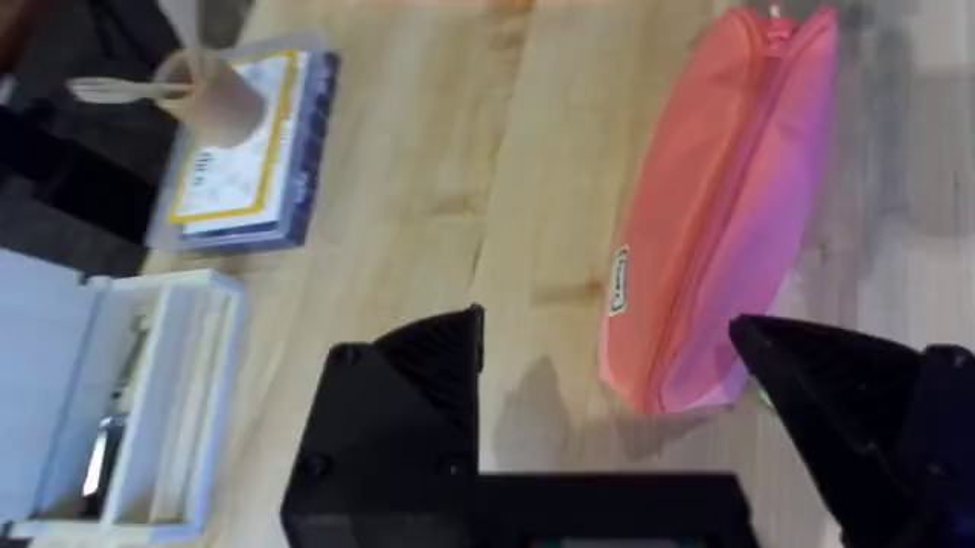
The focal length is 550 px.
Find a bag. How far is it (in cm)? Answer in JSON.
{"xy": [733, 165], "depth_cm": 26.3}
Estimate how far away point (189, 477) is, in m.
0.391
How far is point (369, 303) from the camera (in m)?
0.405
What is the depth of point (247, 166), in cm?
44.5
